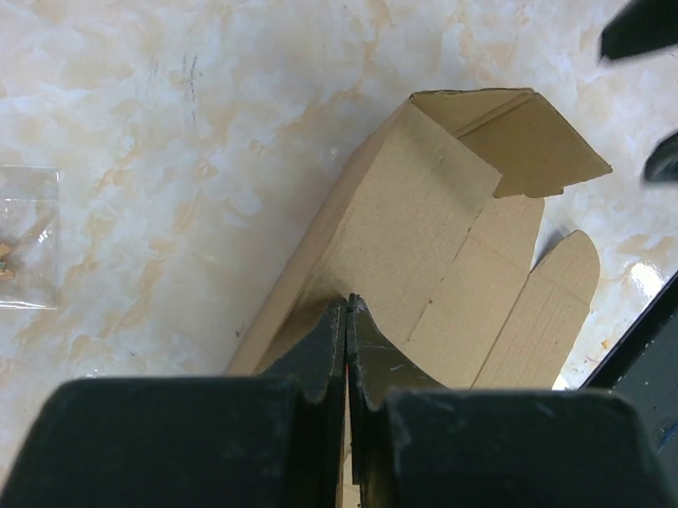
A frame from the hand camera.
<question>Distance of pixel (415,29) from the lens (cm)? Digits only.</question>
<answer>24.5</answer>
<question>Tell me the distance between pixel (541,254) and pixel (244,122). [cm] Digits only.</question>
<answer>20.5</answer>
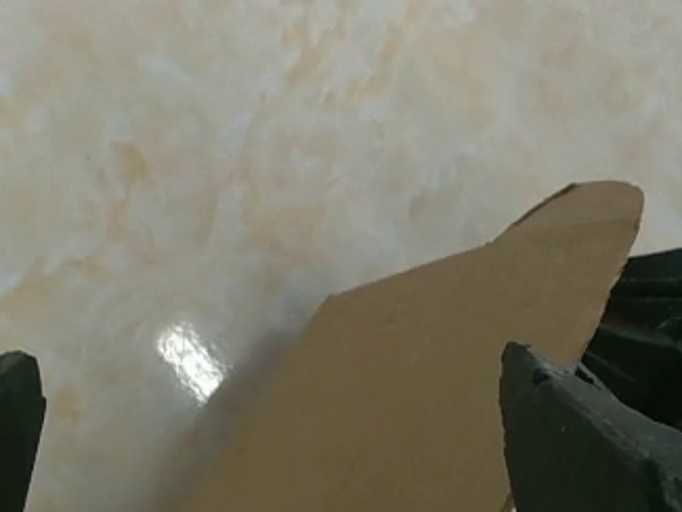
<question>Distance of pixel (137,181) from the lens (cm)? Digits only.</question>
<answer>36.6</answer>
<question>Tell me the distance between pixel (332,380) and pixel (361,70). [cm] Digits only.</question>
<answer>21.0</answer>
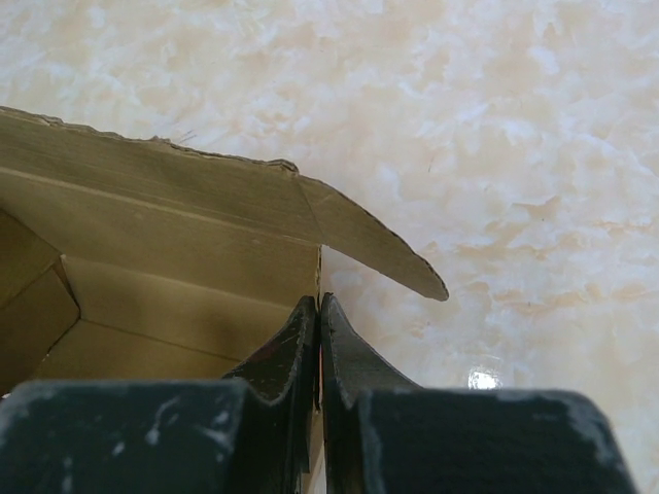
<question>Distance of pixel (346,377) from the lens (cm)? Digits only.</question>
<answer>7.8</answer>
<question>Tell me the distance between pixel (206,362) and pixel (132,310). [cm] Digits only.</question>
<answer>5.4</answer>
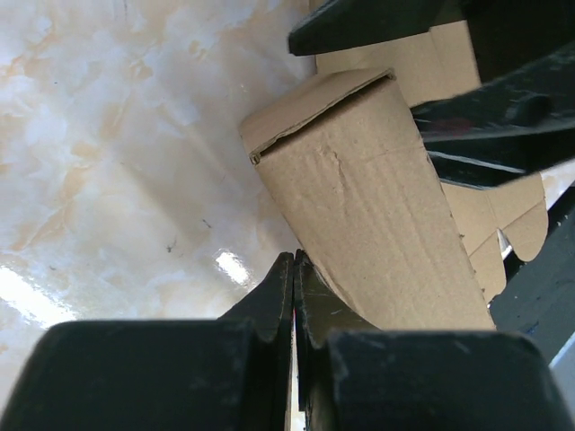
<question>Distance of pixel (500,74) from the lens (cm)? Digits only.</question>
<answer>13.8</answer>
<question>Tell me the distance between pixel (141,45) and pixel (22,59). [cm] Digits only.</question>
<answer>4.9</answer>
